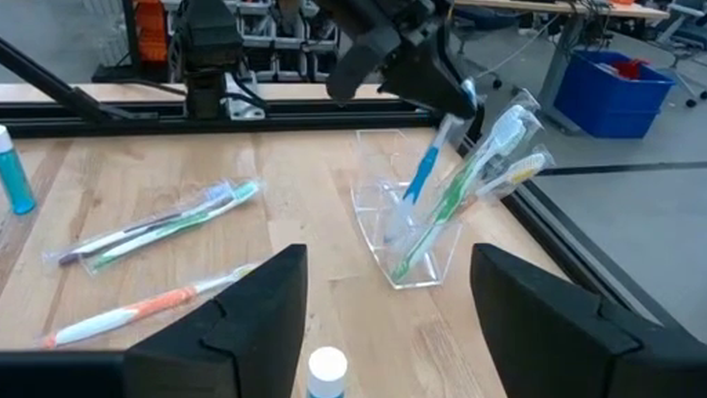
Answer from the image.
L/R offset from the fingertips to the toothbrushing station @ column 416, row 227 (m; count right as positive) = +0.05
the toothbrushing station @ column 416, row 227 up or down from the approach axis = down
